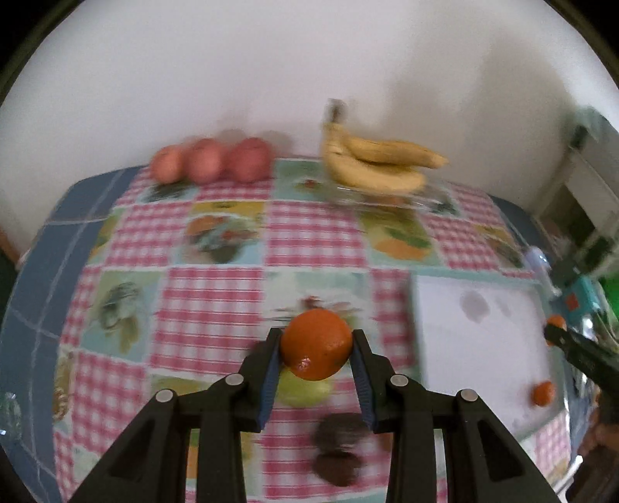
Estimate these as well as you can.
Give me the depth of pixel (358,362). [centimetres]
9.4 centimetres
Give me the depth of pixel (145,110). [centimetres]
28.9 centimetres
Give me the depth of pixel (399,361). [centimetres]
22.7 centimetres
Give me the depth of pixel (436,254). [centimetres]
30.6 centimetres
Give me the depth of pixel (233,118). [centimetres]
34.3 centimetres
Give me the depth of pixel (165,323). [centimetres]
21.8 centimetres
